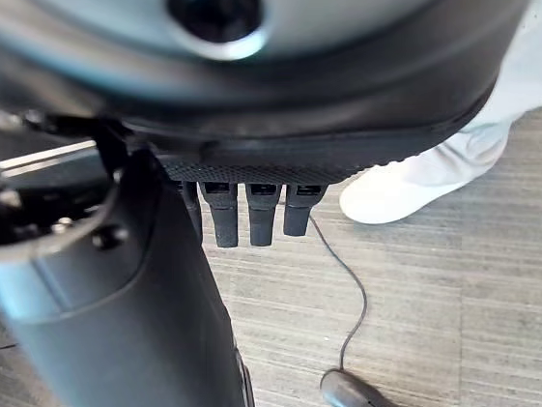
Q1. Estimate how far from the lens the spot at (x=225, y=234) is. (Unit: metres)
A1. Maybe 0.162 m.

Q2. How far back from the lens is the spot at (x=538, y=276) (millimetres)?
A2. I'd estimate 546 mm.

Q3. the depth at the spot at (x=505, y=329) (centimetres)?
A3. It's roughly 53.7 cm from the lens.

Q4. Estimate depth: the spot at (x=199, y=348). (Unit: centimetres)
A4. It's about 6.8 cm away.

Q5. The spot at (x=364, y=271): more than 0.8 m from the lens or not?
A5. No.

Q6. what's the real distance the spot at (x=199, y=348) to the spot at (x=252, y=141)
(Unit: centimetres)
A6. About 5.0 cm apart.

